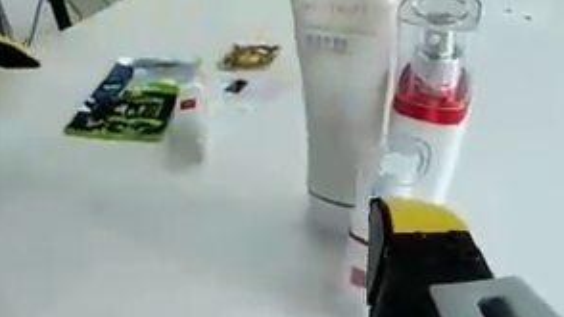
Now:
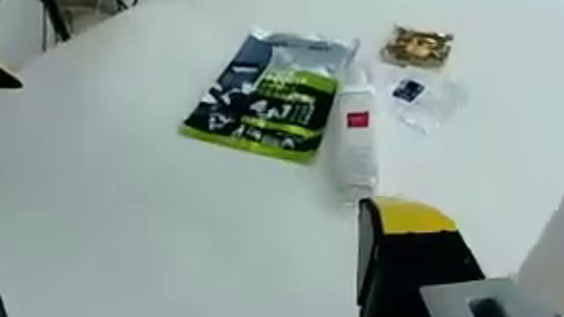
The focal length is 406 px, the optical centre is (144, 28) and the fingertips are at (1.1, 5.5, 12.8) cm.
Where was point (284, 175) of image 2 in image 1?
[139, 153]
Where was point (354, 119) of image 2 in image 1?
[183, 105]
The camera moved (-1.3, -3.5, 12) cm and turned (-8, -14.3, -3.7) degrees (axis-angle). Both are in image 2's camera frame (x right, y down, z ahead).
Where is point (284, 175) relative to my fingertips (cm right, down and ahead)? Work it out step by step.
Same point in image 1: (139, 153)
Lens distortion: too large to triangulate
Depth ≈ 25.4 cm
Right of the camera ≈ 9.7 cm
Down from the camera ≈ 10.1 cm
Offset = (right, down, depth) - fingertips = (9.7, 10.1, 25.4) - (1.1, 5.5, 12.8) = (8.6, 4.6, 12.6) cm
Would the fingertips close on that exact spot? no
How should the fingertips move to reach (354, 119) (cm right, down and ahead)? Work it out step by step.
Same point in image 1: (183, 105)
Lens distortion: too large to triangulate
Depth ≈ 23.9 cm
Right of the camera ≈ 14.0 cm
Down from the camera ≈ 6.0 cm
Offset = (right, down, depth) - fingertips = (14.0, 6.0, 23.9) - (1.1, 5.5, 12.8) = (12.9, 0.5, 11.1) cm
Would the fingertips close on that exact spot? no
